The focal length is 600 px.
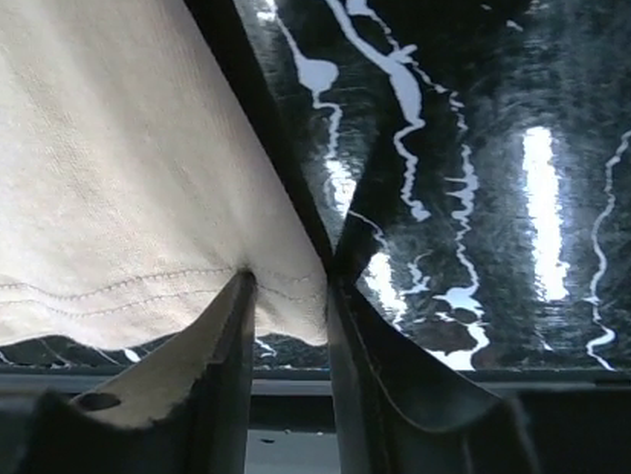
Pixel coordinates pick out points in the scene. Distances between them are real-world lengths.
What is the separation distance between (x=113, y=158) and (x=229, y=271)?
0.127ft

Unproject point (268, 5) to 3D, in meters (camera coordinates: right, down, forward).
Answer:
(-0.008, -0.037, 0.095)

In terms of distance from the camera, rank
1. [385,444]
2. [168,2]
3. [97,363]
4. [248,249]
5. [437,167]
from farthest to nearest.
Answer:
[97,363]
[248,249]
[437,167]
[168,2]
[385,444]

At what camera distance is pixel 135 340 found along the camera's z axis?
0.566 ft

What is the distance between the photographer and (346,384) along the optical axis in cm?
11.2

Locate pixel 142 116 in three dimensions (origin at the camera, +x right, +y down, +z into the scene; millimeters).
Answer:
(-33, -23, 112)

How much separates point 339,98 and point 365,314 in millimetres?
40

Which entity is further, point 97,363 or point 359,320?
point 97,363

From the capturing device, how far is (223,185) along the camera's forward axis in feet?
0.40

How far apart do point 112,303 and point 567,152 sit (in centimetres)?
11.6

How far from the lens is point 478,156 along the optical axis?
0.366ft

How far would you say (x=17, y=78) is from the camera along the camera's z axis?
0.11 meters

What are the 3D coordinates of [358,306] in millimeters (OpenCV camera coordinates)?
(8, 14, 120)

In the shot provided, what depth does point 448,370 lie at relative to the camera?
3.48 inches

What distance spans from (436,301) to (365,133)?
0.178 feet

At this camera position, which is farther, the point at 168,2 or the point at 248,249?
the point at 248,249

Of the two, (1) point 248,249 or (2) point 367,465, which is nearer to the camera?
(2) point 367,465

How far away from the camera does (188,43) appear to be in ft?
0.33

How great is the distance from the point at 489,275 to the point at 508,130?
0.04m

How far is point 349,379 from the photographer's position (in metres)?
0.10

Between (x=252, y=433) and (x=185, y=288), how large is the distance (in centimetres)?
10.1

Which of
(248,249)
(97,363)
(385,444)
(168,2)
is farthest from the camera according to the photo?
(97,363)

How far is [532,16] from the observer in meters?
0.09
